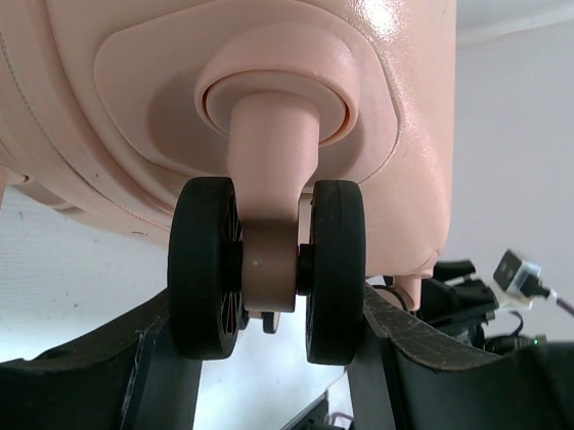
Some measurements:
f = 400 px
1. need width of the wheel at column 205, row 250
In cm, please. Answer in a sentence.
For the wheel at column 205, row 250, the width is 2.1 cm.
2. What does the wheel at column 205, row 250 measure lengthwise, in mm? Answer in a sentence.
The length of the wheel at column 205, row 250 is about 51 mm.
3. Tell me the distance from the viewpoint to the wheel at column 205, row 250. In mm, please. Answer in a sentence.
In camera coordinates, the wheel at column 205, row 250 has a depth of 103 mm.
